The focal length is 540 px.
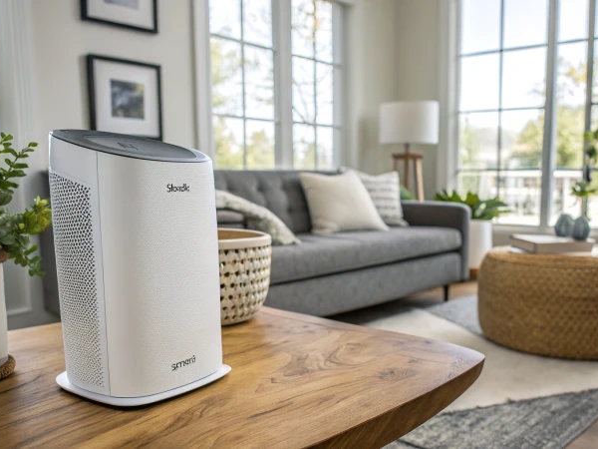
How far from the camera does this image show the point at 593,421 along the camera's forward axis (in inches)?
60.7

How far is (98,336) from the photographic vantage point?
0.56 m

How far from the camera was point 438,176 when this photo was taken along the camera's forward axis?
4.82 meters

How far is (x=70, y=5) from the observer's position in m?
2.67

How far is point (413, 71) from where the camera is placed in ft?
16.1

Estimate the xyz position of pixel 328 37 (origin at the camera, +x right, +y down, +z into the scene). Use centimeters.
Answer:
(24, -152, 439)

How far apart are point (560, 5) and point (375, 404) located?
459 centimetres

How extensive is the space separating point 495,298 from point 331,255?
723mm

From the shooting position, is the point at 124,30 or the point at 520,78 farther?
the point at 520,78

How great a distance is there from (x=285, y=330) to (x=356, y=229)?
7.21 feet

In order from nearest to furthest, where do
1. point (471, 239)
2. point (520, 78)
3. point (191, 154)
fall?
point (191, 154) < point (471, 239) < point (520, 78)

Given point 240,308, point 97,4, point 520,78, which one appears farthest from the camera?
point 520,78

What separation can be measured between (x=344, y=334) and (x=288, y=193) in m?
2.31

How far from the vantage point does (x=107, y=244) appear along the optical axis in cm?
53

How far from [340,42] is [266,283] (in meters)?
3.96

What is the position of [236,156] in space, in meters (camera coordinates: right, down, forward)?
(-0.41, -0.46, 3.64)

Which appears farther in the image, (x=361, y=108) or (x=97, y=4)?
(x=361, y=108)

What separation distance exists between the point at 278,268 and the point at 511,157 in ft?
10.1

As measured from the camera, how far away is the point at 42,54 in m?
2.57

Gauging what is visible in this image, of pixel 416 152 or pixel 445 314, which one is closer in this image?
pixel 445 314

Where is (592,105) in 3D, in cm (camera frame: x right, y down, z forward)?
(231, -94, 410)

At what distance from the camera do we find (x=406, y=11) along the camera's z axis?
489cm

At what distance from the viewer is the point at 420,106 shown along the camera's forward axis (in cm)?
406
